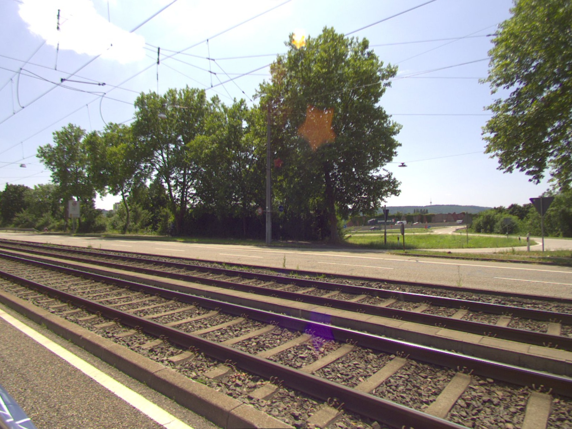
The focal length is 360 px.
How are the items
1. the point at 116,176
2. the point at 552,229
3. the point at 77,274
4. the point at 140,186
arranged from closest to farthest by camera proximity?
the point at 77,274 < the point at 140,186 < the point at 116,176 < the point at 552,229

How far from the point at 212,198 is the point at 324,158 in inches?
687

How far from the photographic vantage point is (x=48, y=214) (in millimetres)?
70015

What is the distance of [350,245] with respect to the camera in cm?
3305

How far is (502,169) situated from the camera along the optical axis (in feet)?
61.2

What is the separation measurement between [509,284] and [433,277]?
1886 millimetres

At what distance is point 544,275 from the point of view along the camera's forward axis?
1168 cm

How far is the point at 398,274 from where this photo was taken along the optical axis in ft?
36.4

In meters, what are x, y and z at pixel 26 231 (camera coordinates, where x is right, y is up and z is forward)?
(-45.13, -2.82, 61.00)

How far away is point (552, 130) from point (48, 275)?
22.3 metres

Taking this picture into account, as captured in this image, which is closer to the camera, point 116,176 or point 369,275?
point 369,275

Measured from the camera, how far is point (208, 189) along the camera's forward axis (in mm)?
42564

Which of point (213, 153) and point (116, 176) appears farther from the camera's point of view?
point (116, 176)

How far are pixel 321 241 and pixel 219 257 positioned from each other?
20533 mm

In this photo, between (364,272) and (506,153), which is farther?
(506,153)

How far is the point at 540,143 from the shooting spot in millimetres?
17261

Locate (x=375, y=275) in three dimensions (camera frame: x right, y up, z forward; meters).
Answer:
(2.67, -1.76, 10.69)

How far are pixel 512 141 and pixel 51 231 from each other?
72.0 metres

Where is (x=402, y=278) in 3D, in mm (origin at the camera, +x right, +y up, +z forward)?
(3290, -1759, 10175)

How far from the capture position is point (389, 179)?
31033 mm

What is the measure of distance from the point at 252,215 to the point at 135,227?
23.9 metres

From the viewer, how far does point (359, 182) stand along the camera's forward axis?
32.8 m

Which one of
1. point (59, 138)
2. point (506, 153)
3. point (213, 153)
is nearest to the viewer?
point (506, 153)
